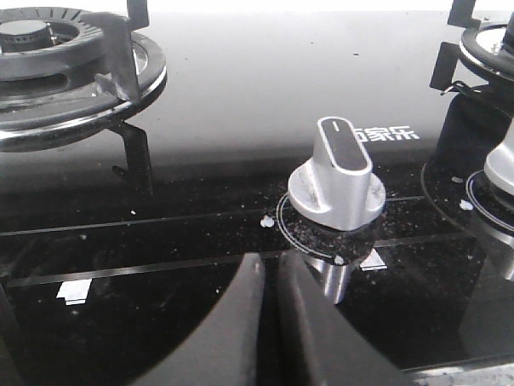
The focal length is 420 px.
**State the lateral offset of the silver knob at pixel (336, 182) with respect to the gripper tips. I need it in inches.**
right 1.0 inches

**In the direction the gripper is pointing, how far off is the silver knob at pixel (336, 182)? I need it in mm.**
roughly 51 millimetres

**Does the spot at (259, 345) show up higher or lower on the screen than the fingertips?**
lower

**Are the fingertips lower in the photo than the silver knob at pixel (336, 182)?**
yes

